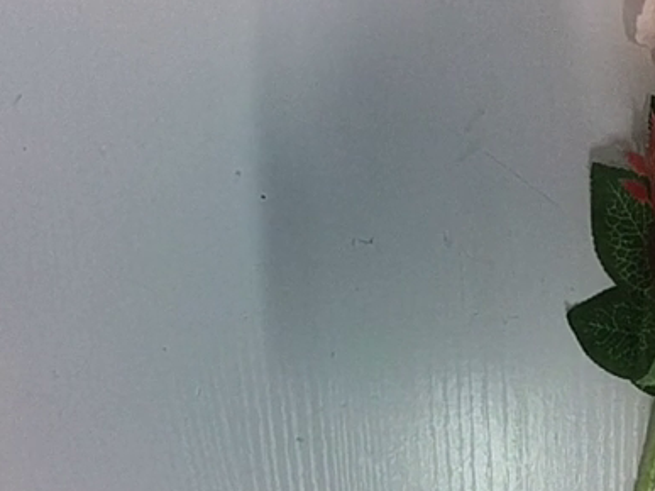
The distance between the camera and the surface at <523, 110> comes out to 184 mm.
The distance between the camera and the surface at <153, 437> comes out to 229 mm.
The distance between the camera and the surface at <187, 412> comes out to 223 mm.
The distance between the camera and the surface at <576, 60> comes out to 178 mm.
